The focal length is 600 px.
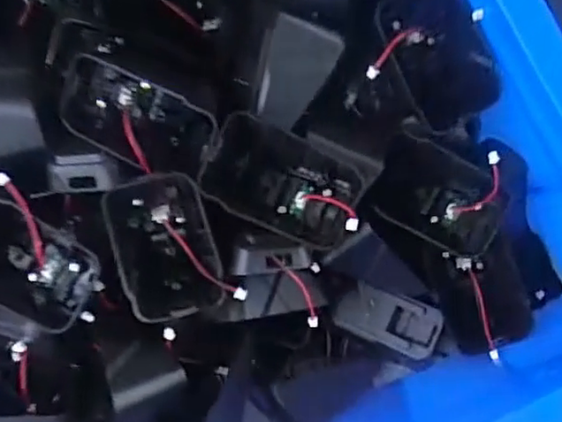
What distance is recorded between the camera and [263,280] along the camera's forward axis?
310mm

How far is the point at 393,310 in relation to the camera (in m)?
0.345

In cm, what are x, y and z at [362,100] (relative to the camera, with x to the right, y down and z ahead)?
(4.3, -5.9, 32.2)

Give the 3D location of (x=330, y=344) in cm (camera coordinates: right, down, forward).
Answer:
(3.0, 8.1, 36.8)

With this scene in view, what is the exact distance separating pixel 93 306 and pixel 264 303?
8.5 cm

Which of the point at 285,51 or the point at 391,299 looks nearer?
the point at 285,51

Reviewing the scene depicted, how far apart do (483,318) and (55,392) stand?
0.768ft

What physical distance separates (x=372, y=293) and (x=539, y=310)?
10.1 cm

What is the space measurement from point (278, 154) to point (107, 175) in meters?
0.083

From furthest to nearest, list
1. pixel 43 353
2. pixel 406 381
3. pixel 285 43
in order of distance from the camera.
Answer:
pixel 406 381
pixel 43 353
pixel 285 43

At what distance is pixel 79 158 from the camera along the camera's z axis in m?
0.289

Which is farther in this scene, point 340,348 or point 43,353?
point 340,348

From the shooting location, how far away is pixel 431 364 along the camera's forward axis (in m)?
0.366

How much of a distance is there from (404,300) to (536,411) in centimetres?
9.0

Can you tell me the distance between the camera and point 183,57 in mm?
302

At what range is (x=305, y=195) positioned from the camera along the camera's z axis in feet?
0.936

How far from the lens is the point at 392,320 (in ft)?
1.149

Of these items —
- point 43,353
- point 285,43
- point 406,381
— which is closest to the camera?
point 285,43

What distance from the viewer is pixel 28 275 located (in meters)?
0.293

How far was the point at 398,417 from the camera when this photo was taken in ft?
1.072

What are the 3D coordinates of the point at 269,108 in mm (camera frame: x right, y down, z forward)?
(-5, -49, 291)

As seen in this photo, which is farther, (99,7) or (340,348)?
(340,348)

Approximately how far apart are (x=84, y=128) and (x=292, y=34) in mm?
108
